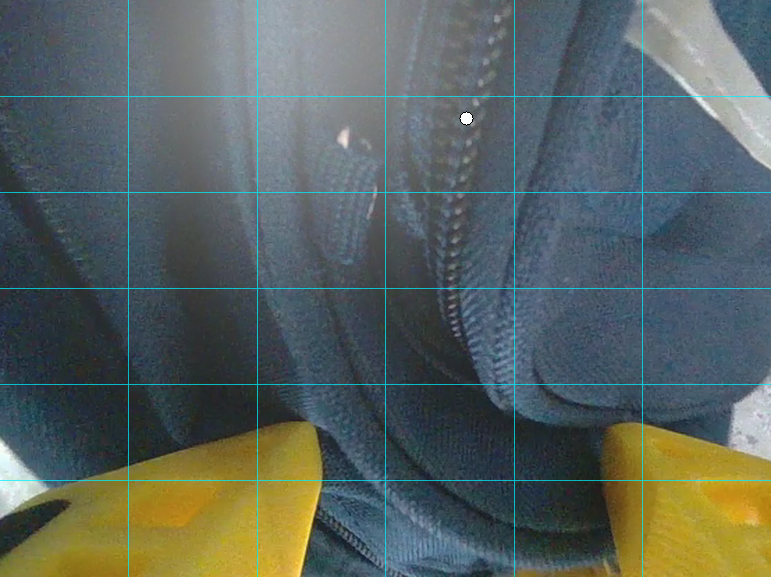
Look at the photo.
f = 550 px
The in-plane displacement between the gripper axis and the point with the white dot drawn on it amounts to 0.001 m to the right and 0.055 m up.
